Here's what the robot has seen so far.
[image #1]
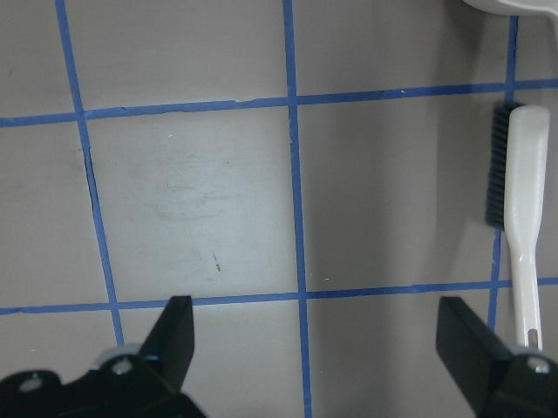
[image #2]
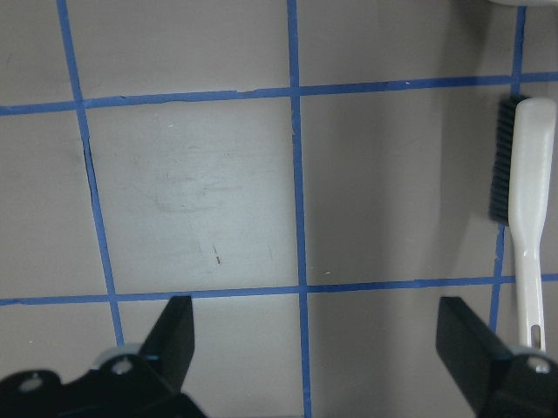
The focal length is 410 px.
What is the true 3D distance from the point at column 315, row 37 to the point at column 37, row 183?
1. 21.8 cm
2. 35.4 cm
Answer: 2
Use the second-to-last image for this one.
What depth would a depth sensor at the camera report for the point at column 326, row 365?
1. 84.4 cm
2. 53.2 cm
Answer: 2
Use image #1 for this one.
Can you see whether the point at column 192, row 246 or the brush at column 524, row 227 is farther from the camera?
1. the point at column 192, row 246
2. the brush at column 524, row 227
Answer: 1
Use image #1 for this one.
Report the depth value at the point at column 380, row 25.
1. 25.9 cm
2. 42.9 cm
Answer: 2
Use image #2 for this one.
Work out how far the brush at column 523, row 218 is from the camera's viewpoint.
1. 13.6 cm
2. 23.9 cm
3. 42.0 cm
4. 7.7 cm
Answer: 3
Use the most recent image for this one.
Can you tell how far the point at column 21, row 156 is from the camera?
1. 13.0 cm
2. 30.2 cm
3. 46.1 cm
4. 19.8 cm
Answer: 3
